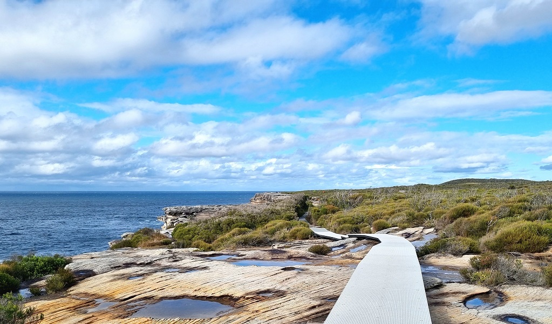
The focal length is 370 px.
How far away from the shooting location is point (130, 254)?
1734 cm

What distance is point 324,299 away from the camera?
28.7ft

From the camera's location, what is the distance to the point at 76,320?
8281 mm

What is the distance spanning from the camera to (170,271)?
12.7 metres

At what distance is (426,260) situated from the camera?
14.8 metres

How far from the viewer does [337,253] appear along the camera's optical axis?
58.7 feet

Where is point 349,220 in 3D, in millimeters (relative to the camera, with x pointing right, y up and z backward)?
(5757, -4593, -29297)

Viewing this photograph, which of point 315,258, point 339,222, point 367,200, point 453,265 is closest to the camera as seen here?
point 453,265

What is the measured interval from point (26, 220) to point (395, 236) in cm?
7397

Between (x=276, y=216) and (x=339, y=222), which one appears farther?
(x=276, y=216)

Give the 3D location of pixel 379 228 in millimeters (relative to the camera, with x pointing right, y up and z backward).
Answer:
(7184, -4645, -26031)

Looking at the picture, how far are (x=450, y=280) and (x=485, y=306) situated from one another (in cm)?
281

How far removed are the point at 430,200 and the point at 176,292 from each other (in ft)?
108

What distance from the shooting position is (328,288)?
31.8ft

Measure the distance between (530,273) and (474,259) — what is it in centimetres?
150

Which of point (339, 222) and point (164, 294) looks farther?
point (339, 222)

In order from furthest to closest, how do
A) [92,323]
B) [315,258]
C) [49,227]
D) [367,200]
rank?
[49,227]
[367,200]
[315,258]
[92,323]

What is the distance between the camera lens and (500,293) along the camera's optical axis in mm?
9273

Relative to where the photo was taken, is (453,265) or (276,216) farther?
(276,216)

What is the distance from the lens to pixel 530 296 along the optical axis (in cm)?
876

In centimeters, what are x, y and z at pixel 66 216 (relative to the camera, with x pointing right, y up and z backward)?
(-4475, -1159, -7981)

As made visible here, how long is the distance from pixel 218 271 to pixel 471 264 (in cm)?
799

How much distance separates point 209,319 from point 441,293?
5797 mm
